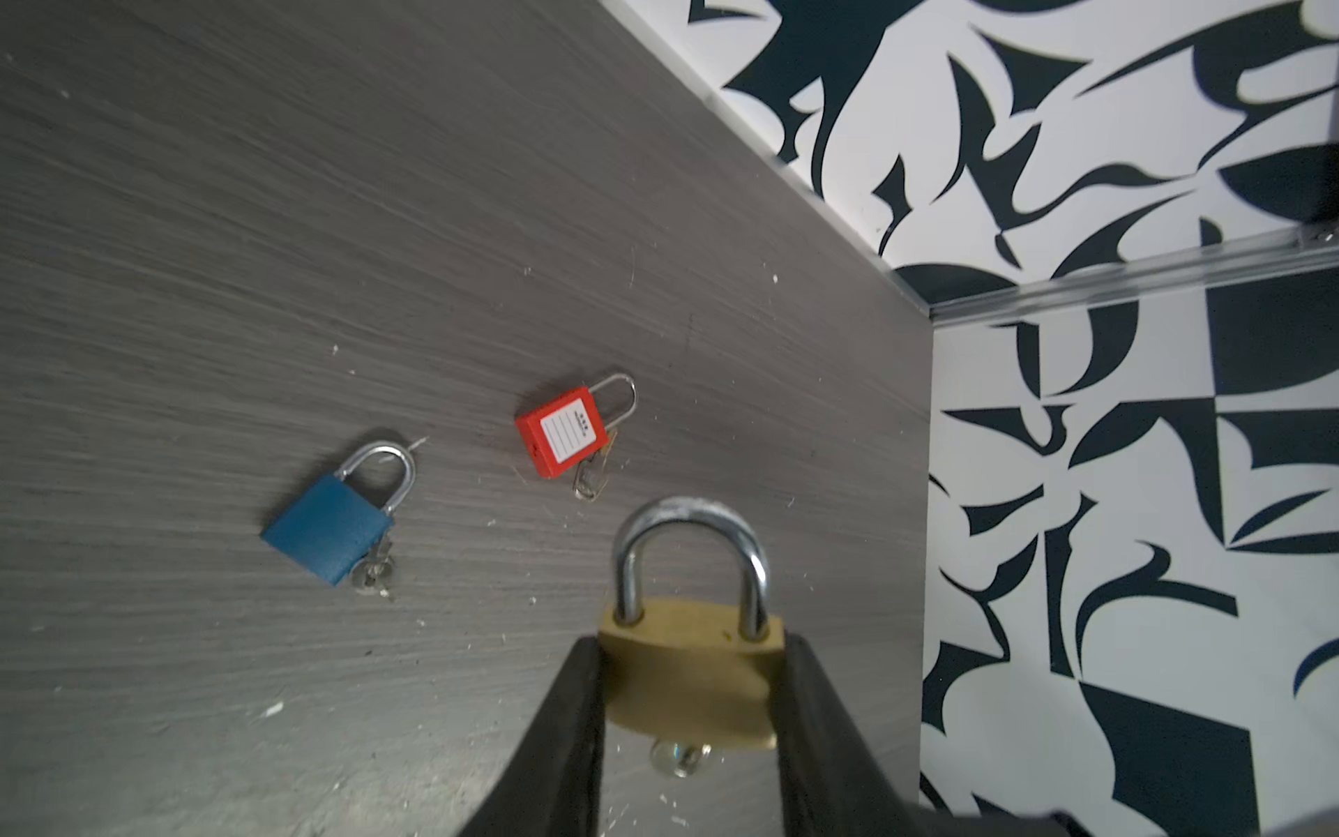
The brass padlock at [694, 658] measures 1.4 inches across.
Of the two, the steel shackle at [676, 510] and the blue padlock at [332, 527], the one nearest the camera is the steel shackle.
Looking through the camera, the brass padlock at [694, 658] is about 3.4 inches away.
